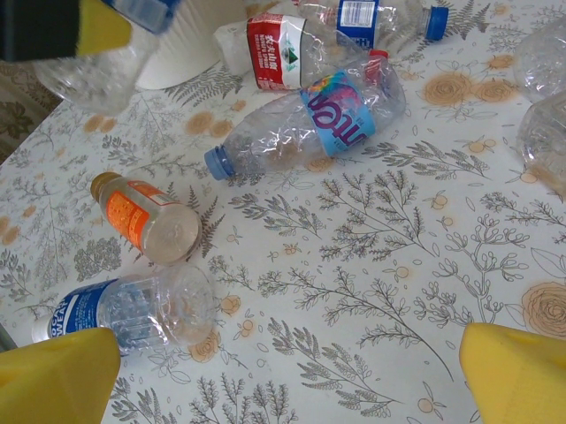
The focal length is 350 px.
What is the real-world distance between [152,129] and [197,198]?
0.165m

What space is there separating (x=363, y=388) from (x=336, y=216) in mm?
137

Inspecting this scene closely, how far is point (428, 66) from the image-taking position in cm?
35.9

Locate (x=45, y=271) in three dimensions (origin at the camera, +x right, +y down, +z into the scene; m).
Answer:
(-0.284, 0.071, 0.404)

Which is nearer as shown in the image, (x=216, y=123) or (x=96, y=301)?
(x=96, y=301)

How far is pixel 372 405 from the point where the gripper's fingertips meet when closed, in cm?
17.0

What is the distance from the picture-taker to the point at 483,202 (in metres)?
0.267

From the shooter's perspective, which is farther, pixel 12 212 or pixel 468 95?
pixel 12 212

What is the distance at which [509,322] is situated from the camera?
222 mm

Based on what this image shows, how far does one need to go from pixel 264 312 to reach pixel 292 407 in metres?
0.073

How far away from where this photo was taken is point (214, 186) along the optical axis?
0.378 meters

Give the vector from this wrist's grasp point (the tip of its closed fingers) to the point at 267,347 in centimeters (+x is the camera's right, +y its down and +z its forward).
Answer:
(-1.5, 7.0, 17.5)

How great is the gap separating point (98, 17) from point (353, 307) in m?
0.253

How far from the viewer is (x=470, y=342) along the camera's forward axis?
0.295 feet

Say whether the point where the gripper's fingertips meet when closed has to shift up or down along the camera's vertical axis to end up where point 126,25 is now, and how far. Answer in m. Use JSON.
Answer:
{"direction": "up", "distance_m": 0.153}

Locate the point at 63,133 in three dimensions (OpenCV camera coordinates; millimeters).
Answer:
(-364, -128, 559)

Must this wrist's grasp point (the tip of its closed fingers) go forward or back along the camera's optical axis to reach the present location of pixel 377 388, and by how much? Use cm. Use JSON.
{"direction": "forward", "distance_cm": 13.6}

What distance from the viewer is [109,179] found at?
0.373 metres

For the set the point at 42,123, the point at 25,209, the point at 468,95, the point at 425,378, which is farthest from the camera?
the point at 42,123

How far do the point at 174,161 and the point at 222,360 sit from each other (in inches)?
9.83

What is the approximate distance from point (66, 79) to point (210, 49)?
30.9 centimetres

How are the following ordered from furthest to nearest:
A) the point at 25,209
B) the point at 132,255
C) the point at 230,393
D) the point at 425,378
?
the point at 25,209, the point at 132,255, the point at 230,393, the point at 425,378

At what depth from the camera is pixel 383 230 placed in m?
0.285

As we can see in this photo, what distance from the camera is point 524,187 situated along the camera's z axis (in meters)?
0.262

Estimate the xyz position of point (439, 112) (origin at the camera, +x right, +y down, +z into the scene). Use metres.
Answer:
(0.145, -0.094, 0.325)

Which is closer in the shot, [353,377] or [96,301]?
[353,377]

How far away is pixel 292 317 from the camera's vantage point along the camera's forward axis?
0.900 feet
